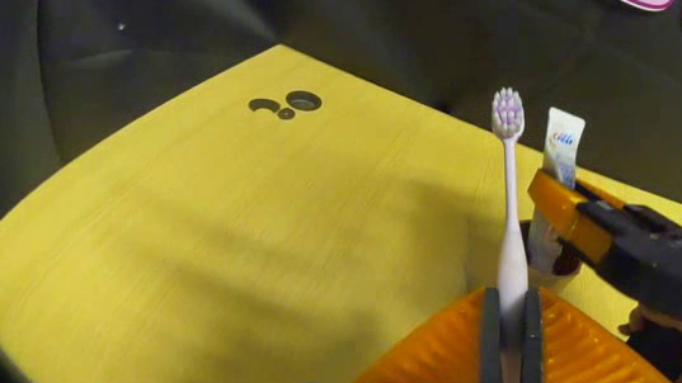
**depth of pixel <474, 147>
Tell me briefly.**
Roughly 59.5 cm.

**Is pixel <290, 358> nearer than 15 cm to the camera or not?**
No.

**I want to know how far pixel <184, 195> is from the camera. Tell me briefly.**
41.7 cm, roughly.

